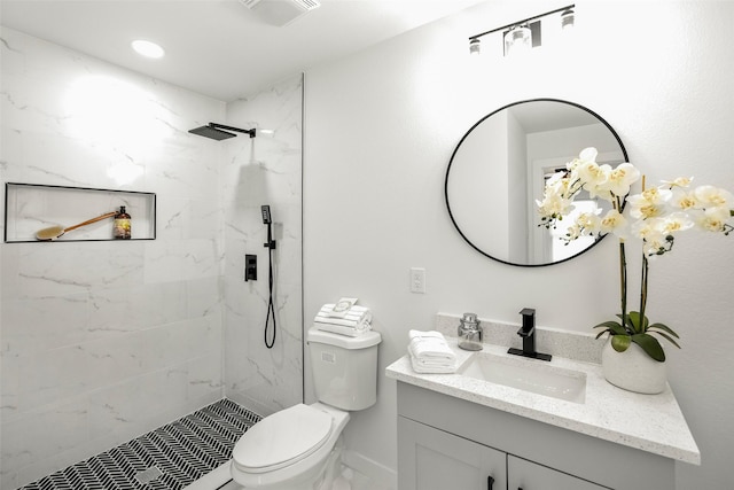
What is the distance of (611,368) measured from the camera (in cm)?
119

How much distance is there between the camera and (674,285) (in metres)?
1.27

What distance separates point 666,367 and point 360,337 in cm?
127

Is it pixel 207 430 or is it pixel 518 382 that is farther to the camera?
pixel 207 430

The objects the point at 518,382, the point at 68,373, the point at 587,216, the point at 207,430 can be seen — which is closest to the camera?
the point at 587,216

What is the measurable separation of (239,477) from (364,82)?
6.71ft

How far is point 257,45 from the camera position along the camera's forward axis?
6.66ft

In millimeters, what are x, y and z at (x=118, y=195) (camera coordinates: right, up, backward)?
(-1636, 325, -2318)

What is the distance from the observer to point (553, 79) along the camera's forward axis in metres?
1.48

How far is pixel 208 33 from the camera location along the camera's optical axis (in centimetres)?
192

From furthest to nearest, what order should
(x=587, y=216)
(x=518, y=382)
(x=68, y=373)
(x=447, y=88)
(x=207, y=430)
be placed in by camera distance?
(x=207, y=430) > (x=68, y=373) > (x=447, y=88) > (x=518, y=382) > (x=587, y=216)

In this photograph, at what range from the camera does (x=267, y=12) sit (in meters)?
1.67

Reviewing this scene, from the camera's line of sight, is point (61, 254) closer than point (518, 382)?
No

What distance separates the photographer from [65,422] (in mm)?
2051

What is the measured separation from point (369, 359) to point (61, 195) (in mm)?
2038

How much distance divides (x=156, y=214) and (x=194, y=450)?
5.17 ft

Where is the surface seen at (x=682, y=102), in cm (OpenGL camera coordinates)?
(113, 51, -125)

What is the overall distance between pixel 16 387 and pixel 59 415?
28 cm

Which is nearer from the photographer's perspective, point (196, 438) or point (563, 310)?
point (563, 310)

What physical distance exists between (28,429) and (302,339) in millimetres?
1535

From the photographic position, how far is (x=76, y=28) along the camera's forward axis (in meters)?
1.88

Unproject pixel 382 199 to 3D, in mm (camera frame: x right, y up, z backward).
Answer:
(86, 256, -1964)

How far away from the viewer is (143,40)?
78.5 inches
